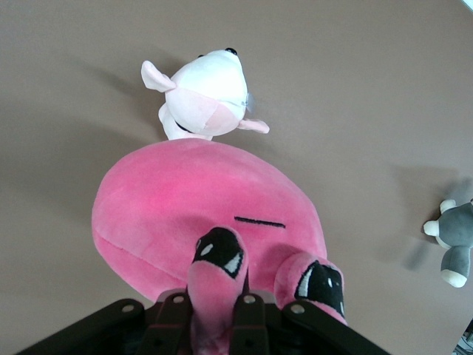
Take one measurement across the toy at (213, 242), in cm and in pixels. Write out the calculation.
Actual size ~ 13.7 cm
Opposite edges: (112, 268), (317, 216)
Size in pixels = sqrt((317 - 112)**2 + (268 - 216)**2) = 211 px
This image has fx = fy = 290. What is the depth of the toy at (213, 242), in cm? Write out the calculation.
Distance from the camera = focal length * actual size / size in pixels = 290 * 13.7 / 211 = 18.8 cm
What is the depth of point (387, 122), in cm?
62.5
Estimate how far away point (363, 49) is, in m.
0.562
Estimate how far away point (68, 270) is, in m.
0.489
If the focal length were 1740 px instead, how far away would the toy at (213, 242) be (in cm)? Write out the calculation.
Distance from the camera = focal length * actual size / size in pixels = 1740 * 13.7 / 211 = 113.0 cm
